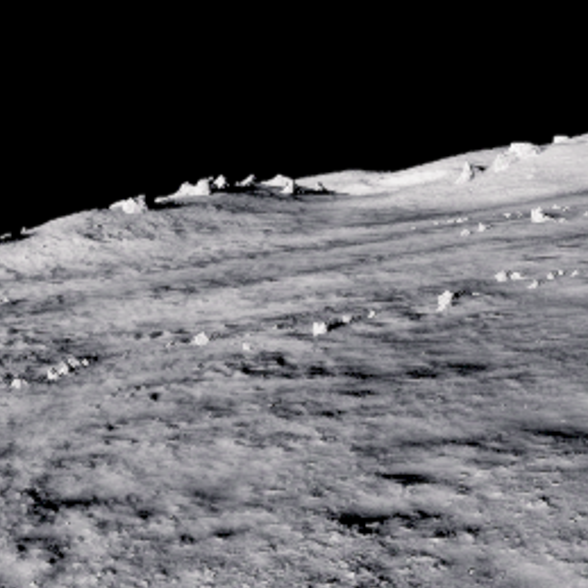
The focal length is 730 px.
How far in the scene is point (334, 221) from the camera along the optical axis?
266 feet

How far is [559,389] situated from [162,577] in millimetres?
6251

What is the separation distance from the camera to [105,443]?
11.3 meters

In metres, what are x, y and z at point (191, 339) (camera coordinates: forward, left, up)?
(22.14, 3.18, -1.50)

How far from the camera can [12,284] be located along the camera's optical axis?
63.0 meters

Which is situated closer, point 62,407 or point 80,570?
point 80,570

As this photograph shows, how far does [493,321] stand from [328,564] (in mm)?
10980

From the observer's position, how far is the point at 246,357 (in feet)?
55.9

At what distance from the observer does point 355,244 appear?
49.8 m

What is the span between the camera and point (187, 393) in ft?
46.5

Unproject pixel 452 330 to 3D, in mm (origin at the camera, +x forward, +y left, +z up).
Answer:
(15780, -3372, -875)

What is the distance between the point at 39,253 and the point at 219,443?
72.6m

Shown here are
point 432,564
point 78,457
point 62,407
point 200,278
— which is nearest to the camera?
point 432,564

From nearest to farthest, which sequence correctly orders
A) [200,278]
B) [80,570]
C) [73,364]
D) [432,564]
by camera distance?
1. [432,564]
2. [80,570]
3. [73,364]
4. [200,278]

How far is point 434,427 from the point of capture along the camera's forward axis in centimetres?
921

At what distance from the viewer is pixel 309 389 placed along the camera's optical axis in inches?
496

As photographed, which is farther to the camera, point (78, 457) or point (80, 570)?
point (78, 457)

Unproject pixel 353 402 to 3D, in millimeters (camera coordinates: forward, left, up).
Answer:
(11168, -890, -1742)

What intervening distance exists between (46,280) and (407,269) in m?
41.3

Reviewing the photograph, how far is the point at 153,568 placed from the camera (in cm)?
636

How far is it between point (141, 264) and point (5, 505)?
55.5 meters

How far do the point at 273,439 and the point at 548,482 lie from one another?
13.4ft
